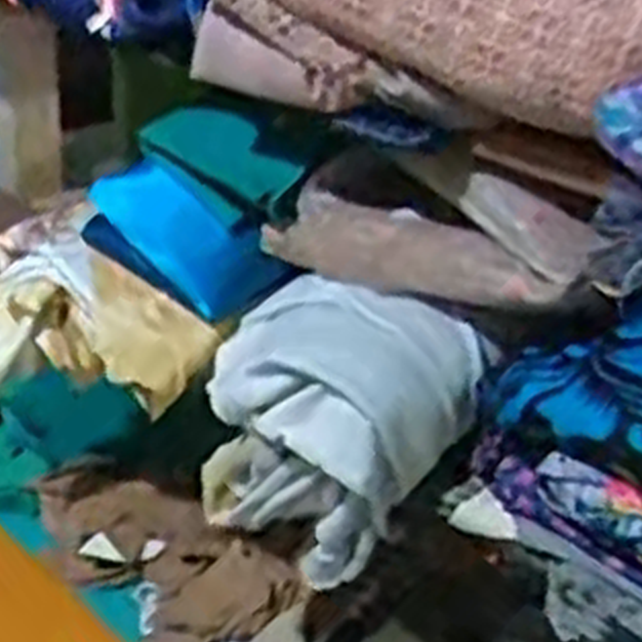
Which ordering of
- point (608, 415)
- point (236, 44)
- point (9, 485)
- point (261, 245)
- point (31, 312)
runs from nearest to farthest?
1. point (608, 415)
2. point (236, 44)
3. point (261, 245)
4. point (31, 312)
5. point (9, 485)

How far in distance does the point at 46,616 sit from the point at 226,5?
0.46 m

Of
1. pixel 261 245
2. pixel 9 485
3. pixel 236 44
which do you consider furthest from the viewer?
pixel 9 485

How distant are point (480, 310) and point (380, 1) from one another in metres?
0.21

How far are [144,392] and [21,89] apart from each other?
0.52 metres

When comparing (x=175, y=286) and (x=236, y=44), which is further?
(x=175, y=286)

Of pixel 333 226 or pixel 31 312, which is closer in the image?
pixel 333 226

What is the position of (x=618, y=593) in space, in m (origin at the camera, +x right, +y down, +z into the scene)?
(0.165, 0.152, 0.691)

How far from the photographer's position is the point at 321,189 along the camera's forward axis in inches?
32.74

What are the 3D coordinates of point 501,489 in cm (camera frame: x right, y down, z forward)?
(10.9, 10.2, 74.5)

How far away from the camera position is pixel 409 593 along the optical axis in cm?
102.0

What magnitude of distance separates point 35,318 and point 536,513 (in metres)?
0.45

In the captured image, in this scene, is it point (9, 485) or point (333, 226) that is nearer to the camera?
point (333, 226)

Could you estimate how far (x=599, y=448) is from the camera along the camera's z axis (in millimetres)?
670

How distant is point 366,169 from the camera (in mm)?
796

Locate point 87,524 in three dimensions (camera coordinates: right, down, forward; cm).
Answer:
(-20.8, 18.0, 107.4)

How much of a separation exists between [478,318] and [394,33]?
19.8 centimetres

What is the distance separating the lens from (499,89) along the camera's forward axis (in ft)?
2.15

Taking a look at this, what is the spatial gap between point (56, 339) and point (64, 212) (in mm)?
103

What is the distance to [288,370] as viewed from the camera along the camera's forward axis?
75.5 centimetres

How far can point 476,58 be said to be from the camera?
65.5 centimetres

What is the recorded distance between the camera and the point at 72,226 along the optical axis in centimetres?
95.7

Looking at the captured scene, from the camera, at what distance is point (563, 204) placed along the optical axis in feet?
2.27
